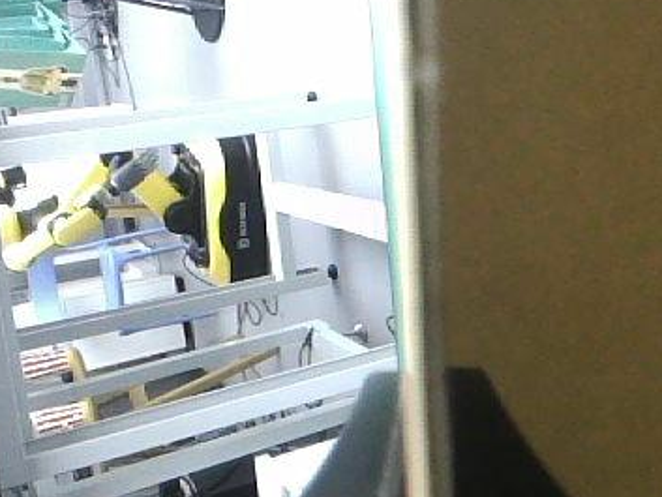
What's the camera depth reading for point (293, 252)?
=> It's 3.42 m away.
Need depth of point (404, 494) from the camera.
=> I'd estimate 0.09 m.
How far does point (2, 488) lie from the point of view of this shot?
=> Its depth is about 2.13 m.
How far is point (293, 252) located from point (2, 439)?
=> Roughly 1.48 m in a straight line.
Which one is deeper in the image, point (274, 158) or point (40, 471)?
=> The farther one is point (274, 158).
If you measured from the camera, would point (81, 274) or point (2, 439) be closer?
=> It's point (2, 439).
